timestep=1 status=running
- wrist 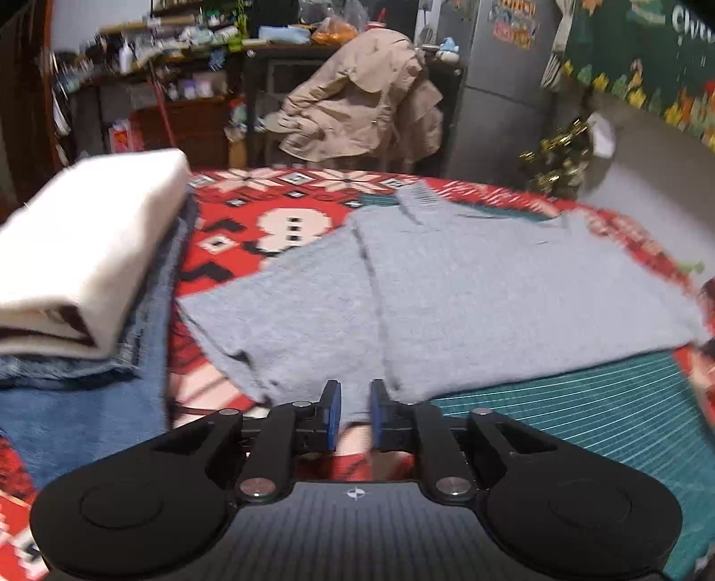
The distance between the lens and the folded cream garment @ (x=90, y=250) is 13 cm.
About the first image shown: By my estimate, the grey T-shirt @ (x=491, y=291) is 25 cm from the camera.
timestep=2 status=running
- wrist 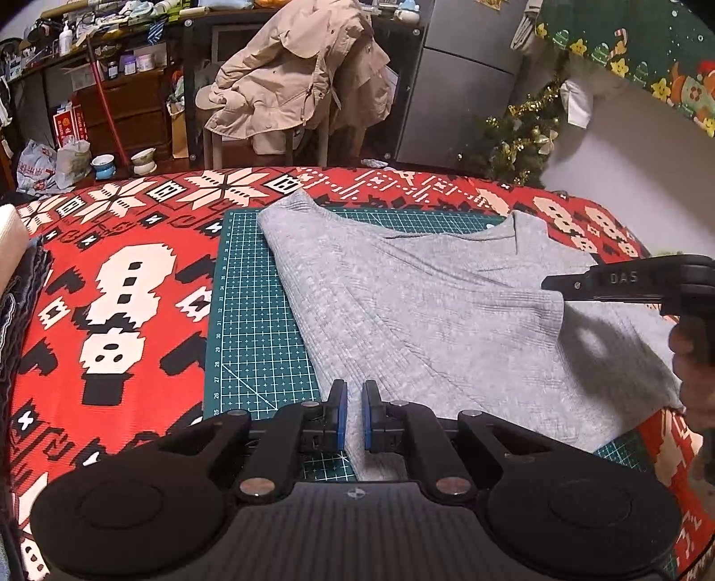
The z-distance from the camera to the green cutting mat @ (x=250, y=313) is 21 cm.
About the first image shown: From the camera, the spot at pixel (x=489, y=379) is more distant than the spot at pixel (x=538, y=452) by 11 cm.
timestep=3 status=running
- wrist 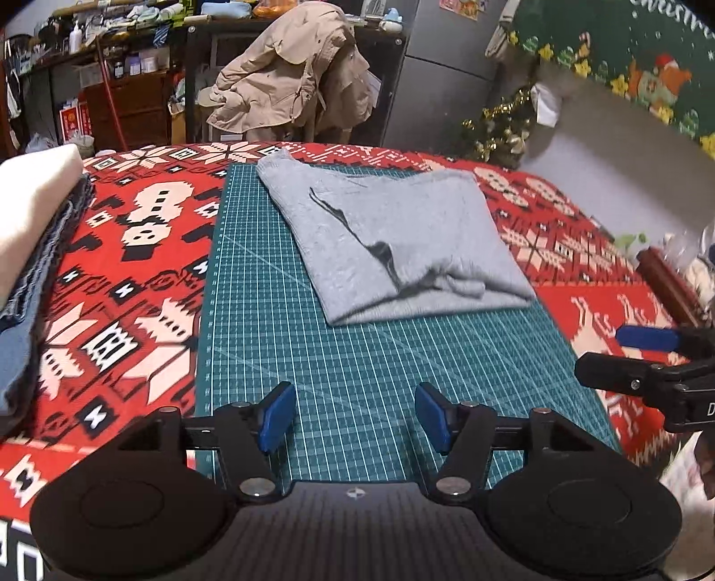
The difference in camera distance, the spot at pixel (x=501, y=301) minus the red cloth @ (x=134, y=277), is 5 cm.
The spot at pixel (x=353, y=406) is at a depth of 19 cm.
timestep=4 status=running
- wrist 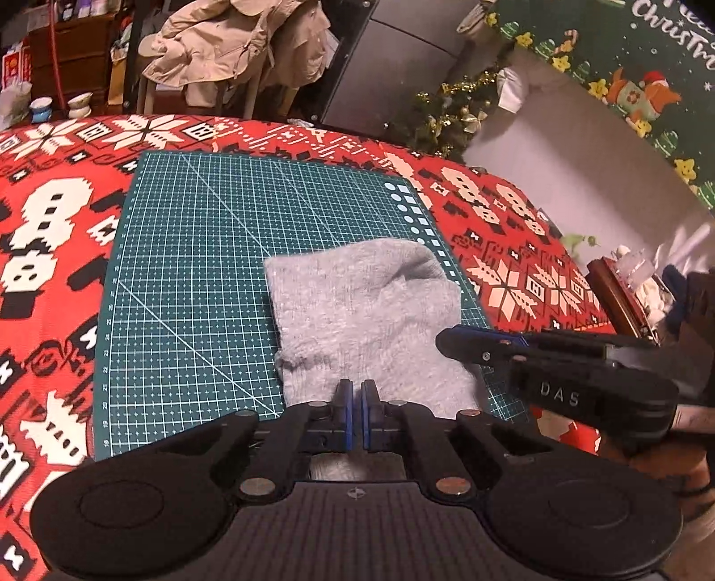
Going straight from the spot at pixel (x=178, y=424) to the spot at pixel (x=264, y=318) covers 8 cm.
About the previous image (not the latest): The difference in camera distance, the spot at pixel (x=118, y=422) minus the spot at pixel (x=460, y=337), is -9 cm.
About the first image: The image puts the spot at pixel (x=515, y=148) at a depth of 142 cm.
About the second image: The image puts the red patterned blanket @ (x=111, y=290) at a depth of 20 cm.
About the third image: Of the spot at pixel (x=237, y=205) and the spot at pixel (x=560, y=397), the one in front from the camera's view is the spot at pixel (x=560, y=397).
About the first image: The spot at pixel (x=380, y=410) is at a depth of 11 cm.
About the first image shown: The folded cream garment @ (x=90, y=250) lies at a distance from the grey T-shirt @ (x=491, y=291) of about 27 cm.
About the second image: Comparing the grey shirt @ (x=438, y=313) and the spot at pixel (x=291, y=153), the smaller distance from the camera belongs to the grey shirt @ (x=438, y=313).
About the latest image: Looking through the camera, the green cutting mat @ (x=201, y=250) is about 21 cm away.
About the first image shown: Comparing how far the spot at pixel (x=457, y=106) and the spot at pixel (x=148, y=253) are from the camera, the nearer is the spot at pixel (x=148, y=253).
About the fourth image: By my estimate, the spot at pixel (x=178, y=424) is 14 cm from the camera.
